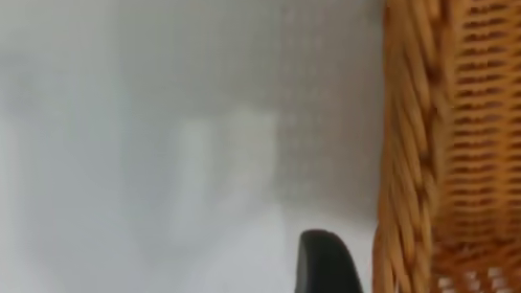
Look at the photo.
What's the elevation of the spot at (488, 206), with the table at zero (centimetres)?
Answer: 1.6
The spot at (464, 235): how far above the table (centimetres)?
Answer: 1.6
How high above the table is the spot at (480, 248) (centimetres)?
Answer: 1.8
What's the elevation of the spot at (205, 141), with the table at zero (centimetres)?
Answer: 0.0
